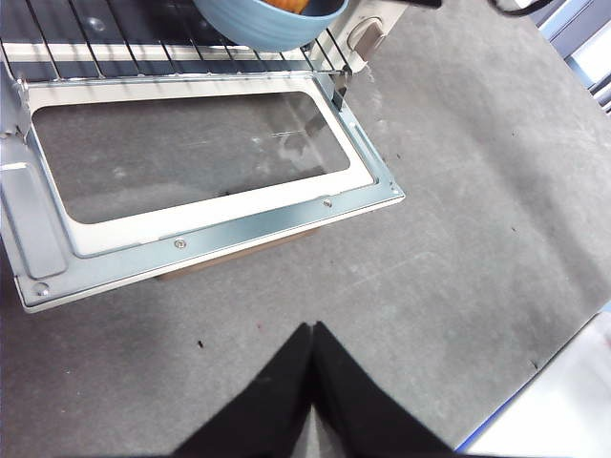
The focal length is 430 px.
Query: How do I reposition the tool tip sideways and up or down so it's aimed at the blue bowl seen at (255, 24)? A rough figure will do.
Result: left by 1 inch, up by 4 inches
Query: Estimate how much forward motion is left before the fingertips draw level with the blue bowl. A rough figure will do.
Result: 8 inches
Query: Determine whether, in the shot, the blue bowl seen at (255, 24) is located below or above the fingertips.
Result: above
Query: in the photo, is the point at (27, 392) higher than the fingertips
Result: no
